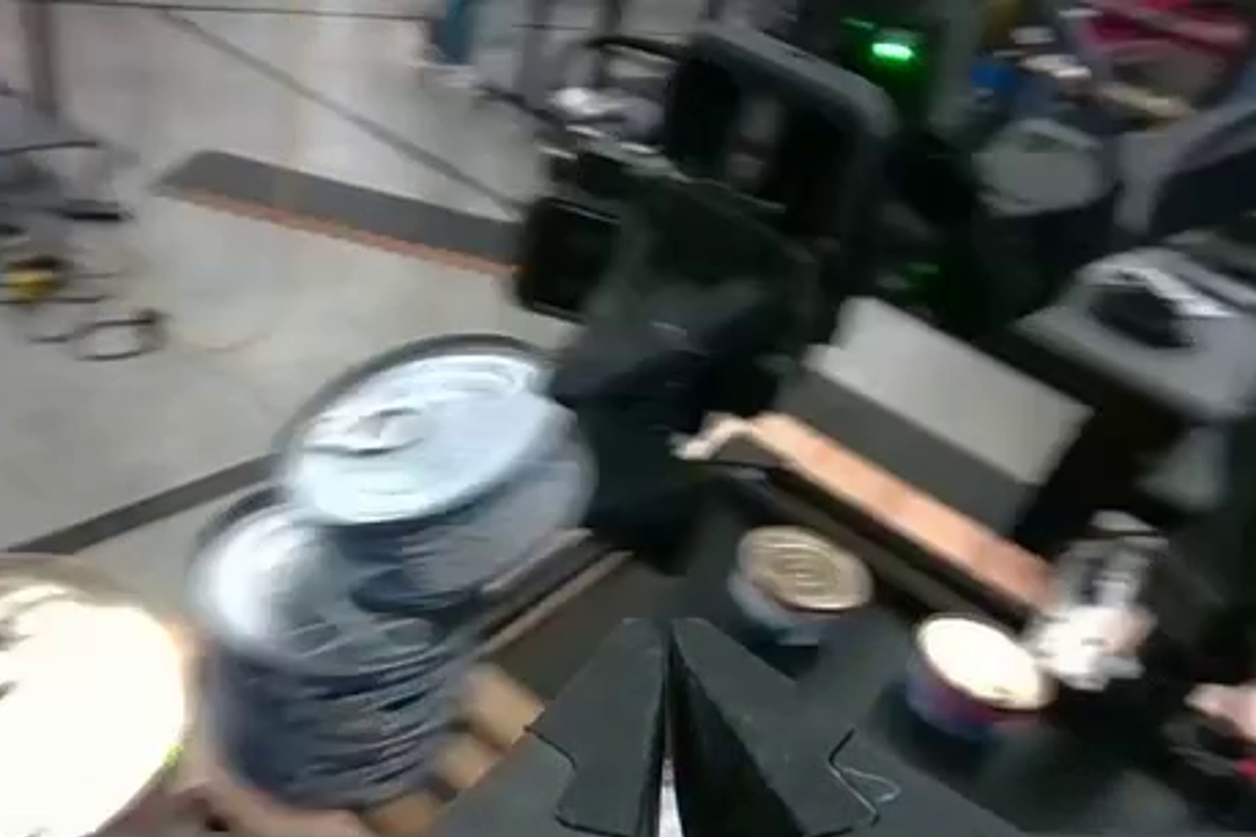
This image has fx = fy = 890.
(1) Not the length, the width: how wide is the gold-lidded tin at pixel (800, 578)?
A: 83 mm B: 44 mm
Solution: A
(2) Please give distance of the gold-lidded tin at pixel (800, 578) from the can at pixel (980, 685).
A: 617 mm B: 135 mm C: 224 mm D: 372 mm
Solution: B
